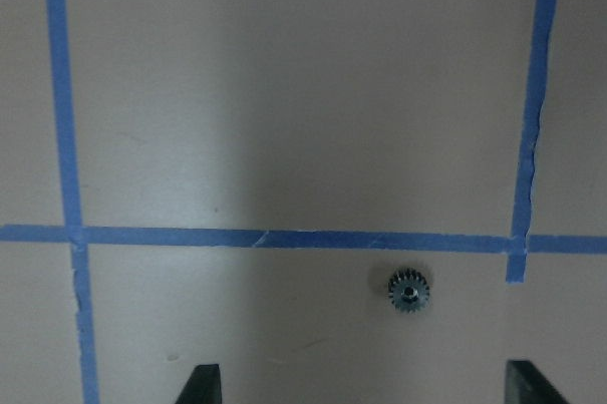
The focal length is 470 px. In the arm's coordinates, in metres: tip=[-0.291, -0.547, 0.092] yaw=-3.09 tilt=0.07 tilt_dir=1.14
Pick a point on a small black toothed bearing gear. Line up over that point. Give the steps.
Small black toothed bearing gear: pixel (408, 292)
Going straight down, the gripper lands at: (352, 276)
Gap right in the picture ~ 0.031 m
Gap up in the picture ~ -0.007 m
Picture right, in the arm's axes = (cos(yaw), sin(yaw)) = (cos(-3.09), sin(-3.09)) = (-0.999, -0.052)
Picture up, in the arm's axes = (-sin(yaw), cos(yaw)) = (0.052, -0.999)
Move = gap right * picture right + gap up * picture up = 0.031 * (-0.999, -0.052) + (-0.007) * (0.052, -0.999) = (-0.031, 0.005) m
Goal = tip + move = (-0.291, -0.547) + (-0.031, 0.005) = (-0.322, -0.542) m
Distance to move = sqrt((-0.031)**2 + 0.005**2) = 0.031 m
Lined up already (within 0.02 m)? 0.031 >= 0.02, so no
